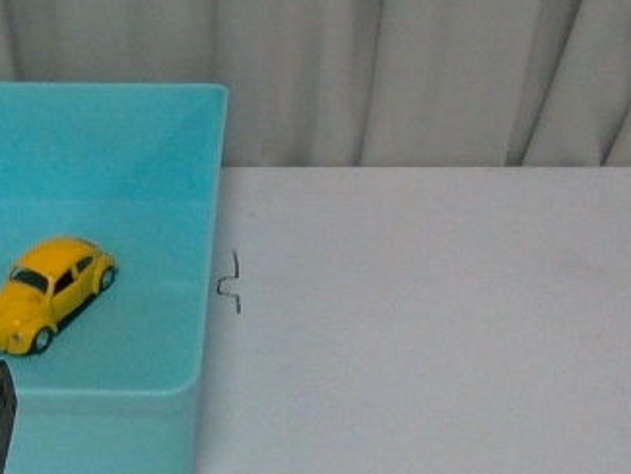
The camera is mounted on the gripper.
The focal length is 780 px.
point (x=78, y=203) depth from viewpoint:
24.0 inches
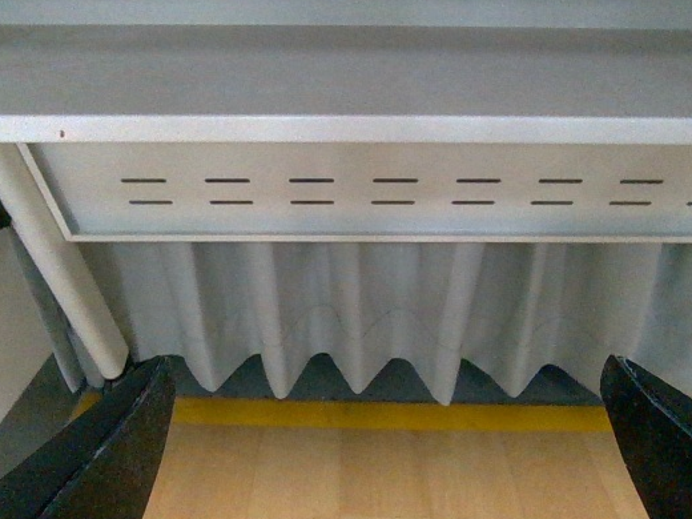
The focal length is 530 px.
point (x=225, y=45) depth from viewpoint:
19.4 inches
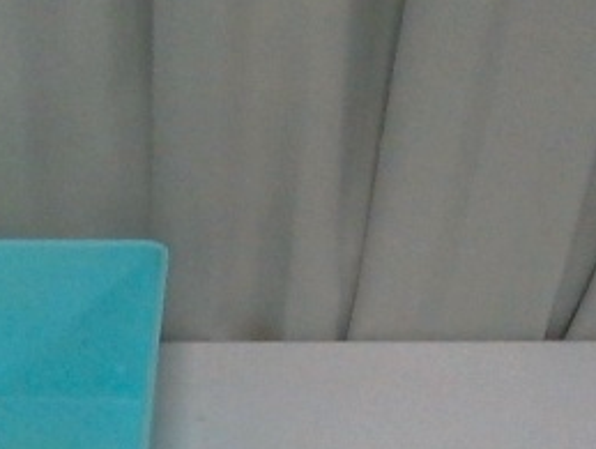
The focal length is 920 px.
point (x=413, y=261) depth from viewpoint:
22.8 inches
